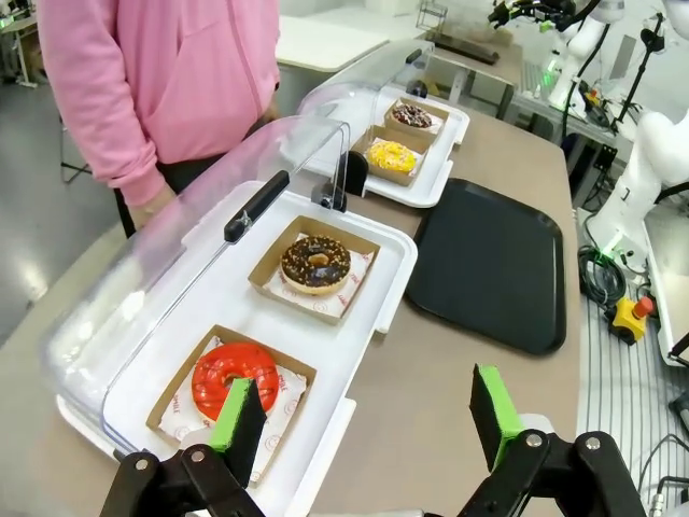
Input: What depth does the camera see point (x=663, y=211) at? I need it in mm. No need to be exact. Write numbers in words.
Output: nine hundred eighty millimetres
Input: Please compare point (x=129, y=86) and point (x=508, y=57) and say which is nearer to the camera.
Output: point (x=129, y=86)
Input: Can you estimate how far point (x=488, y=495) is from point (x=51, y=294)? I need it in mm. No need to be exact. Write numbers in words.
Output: one thousand seven hundred twenty-five millimetres
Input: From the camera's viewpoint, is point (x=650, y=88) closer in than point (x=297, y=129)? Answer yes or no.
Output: no
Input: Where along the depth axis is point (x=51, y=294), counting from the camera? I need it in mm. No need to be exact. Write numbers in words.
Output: one thousand two hundred fifty-three millimetres
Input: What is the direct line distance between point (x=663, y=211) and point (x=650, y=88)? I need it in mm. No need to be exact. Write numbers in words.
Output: two thousand four millimetres
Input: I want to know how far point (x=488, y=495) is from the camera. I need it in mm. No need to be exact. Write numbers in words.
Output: seventy-four millimetres
